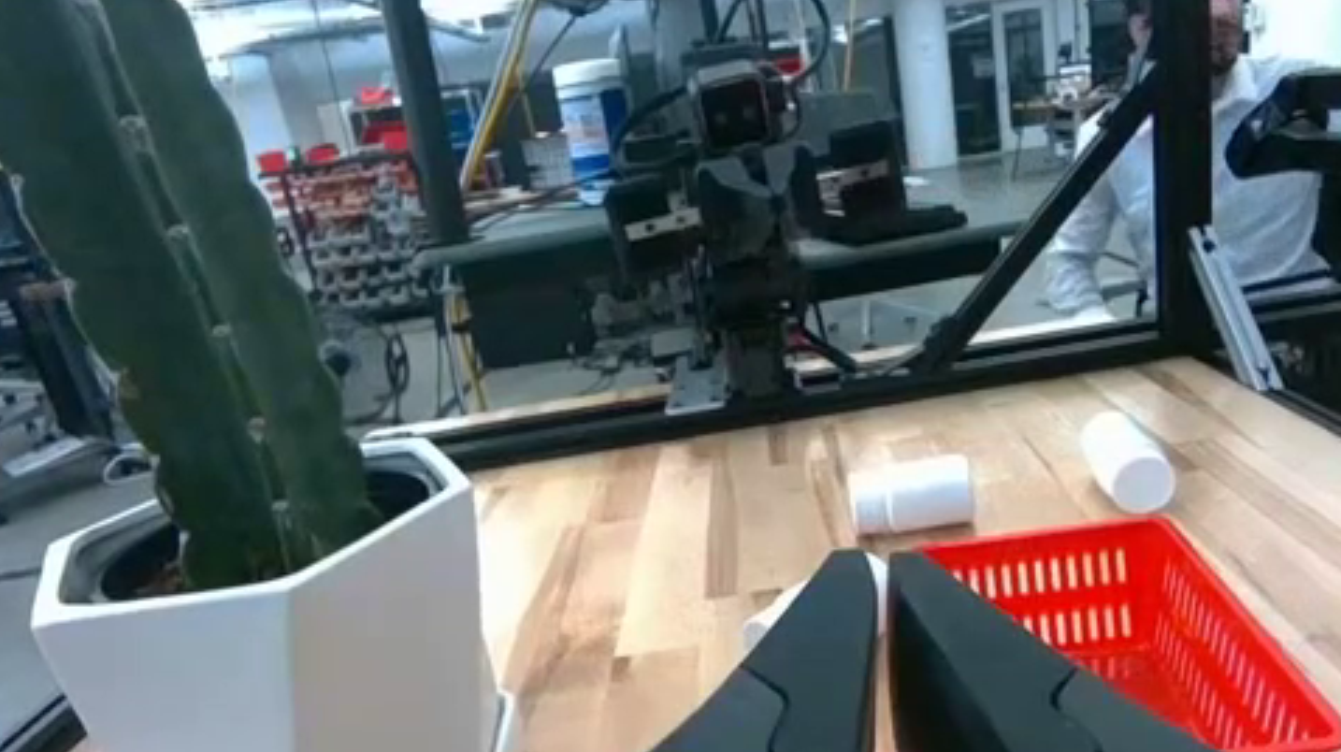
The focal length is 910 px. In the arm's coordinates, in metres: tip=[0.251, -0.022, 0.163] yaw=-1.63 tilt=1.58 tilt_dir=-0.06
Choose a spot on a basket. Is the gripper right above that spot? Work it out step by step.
Basket: at (1109, 590)
Where the gripper would land: below the picture
Error right in the picture ≈ 0.105 m
Error up in the picture ≈ 0.258 m
Picture right, in the arm's axes = (cos(yaw), sin(yaw)) = (cos(-1.63), sin(-1.63)) = (-0.059, -0.998)
Picture up, in the arm's axes = (-sin(yaw), cos(yaw)) = (0.998, -0.059)
Move = error right · picture right + error up · picture up = 0.105 · (-0.059, -0.998) + 0.258 · (0.998, -0.059) = (0.251, -0.120) m
Goal = tip + move = (0.251, -0.022) + (0.251, -0.120) = (0.502, -0.142) m
Distance to move = √(0.251² + (-0.120)²) = 0.278 m
Lined up (within 0.02 m)? 0.278 ≥ 0.02, so no
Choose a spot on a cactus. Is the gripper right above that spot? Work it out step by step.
Cactus: at (88, 91)
Where the gripper would land: below the picture
Error right in the picture ≈ -0.202 m
Error up in the picture ≈ 0.173 m
Picture right, in the arm's axes = (cos(yaw), sin(yaw)) = (cos(-1.63), sin(-1.63)) = (-0.059, -0.998)
Picture up, in the arm's axes = (-sin(yaw), cos(yaw)) = (0.998, -0.059)
Move = error right · picture right + error up · picture up = -0.202 · (-0.059, -0.998) + 0.173 · (0.998, -0.059) = (0.185, 0.191) m
Goal = tip + move = (0.251, -0.022) + (0.185, 0.191) = (0.436, 0.169) m
Distance to move = √(0.185² + 0.191²) = 0.266 m
Lined up (within 0.02 m)? 0.266 ≥ 0.02, so no
